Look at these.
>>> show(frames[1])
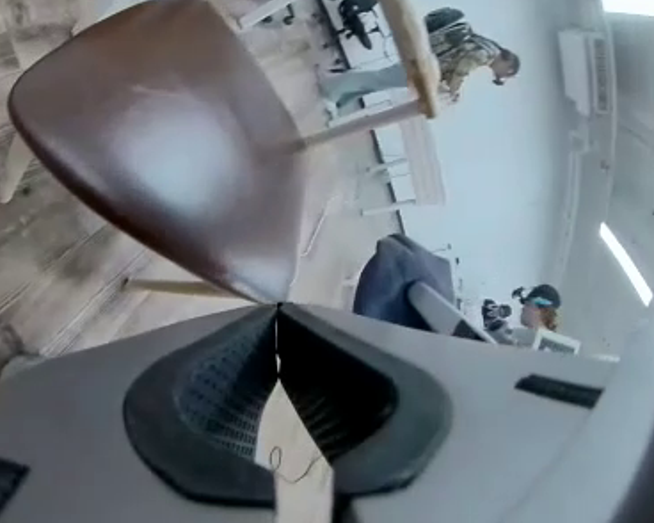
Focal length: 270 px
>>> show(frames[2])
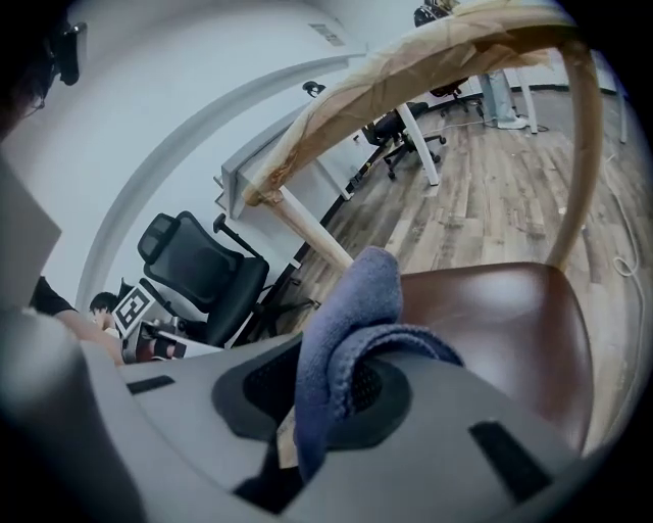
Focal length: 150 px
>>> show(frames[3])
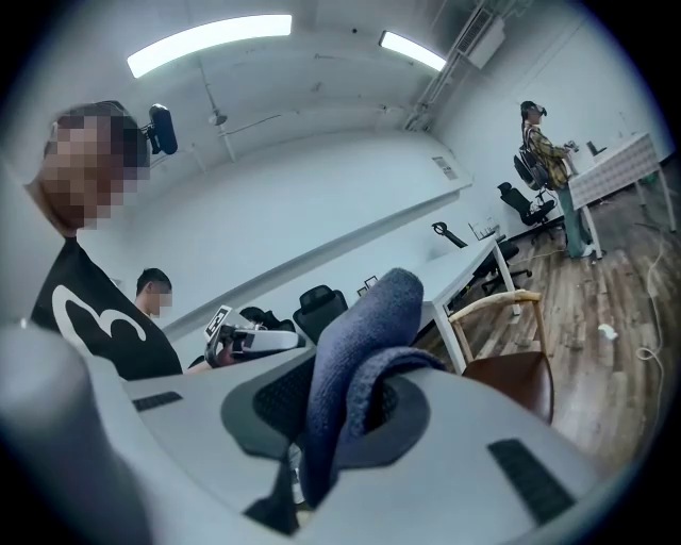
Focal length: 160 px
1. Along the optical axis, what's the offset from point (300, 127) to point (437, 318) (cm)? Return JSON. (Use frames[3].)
{"result_cm": -90.3}
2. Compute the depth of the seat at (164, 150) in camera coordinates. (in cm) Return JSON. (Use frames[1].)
{"result_cm": 19.9}
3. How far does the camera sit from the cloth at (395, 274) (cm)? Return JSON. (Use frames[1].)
{"result_cm": 28.4}
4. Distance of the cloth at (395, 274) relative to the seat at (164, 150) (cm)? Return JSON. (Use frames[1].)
{"result_cm": 25.7}
